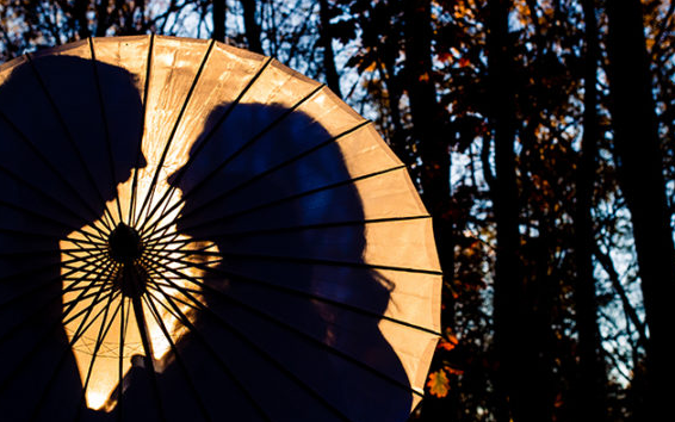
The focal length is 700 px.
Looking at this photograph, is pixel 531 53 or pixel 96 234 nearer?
pixel 96 234

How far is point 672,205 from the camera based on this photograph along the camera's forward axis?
46.3 feet

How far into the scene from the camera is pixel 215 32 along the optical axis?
9.24m

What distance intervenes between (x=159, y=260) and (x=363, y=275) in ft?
2.44

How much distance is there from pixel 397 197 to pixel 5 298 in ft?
4.70

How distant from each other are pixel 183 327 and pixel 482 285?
7.31 m

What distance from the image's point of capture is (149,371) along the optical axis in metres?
2.49

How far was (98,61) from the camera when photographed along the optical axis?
8.63ft

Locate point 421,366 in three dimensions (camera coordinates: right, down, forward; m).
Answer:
(0.33, 0.60, 2.72)

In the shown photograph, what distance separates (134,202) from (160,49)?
1.98 feet

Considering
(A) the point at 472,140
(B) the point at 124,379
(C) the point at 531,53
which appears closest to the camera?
(B) the point at 124,379

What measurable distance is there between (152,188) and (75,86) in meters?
0.45

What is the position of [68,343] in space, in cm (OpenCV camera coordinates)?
(-91, 45, 247)

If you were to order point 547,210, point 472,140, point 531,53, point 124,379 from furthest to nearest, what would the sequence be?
1. point 547,210
2. point 531,53
3. point 472,140
4. point 124,379

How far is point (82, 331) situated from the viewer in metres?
2.49

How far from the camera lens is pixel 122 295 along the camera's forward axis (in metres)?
2.53

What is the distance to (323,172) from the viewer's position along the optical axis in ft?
8.88

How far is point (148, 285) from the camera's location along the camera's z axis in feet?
8.41

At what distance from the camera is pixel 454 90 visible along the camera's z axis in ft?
17.9

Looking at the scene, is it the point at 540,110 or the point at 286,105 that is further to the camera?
the point at 540,110

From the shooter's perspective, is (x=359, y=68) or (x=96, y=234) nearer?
(x=96, y=234)

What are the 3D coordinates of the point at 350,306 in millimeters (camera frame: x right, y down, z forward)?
(50, 359, 2642)

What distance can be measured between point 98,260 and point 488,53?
392cm
